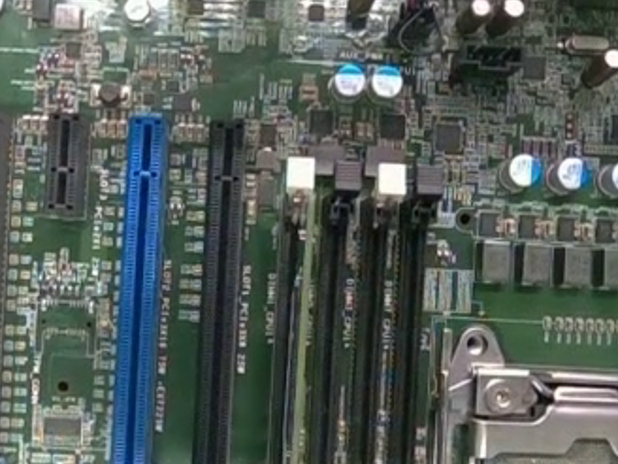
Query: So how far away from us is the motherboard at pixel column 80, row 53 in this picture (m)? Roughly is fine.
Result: 0.19
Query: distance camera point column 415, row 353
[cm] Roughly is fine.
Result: 19
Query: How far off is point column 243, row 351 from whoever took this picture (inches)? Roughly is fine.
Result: 8
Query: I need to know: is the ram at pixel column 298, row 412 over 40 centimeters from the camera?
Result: No.
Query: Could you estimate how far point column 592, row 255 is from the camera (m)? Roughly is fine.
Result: 0.20
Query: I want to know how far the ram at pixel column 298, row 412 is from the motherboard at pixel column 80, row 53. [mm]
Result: 108
